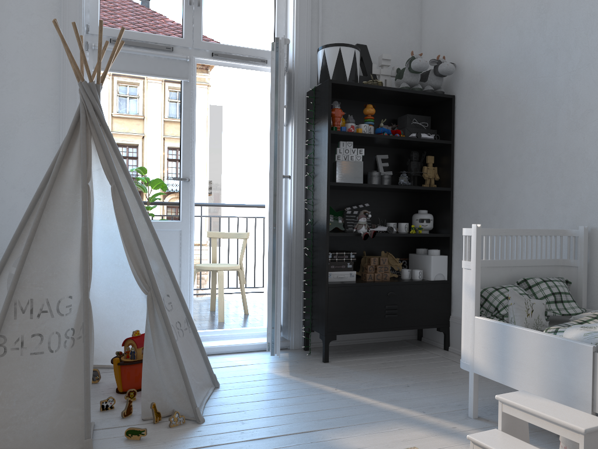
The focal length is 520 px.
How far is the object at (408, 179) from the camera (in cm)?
342.4
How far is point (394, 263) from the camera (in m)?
3.403
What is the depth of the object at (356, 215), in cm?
343.4
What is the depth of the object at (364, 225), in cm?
315.4
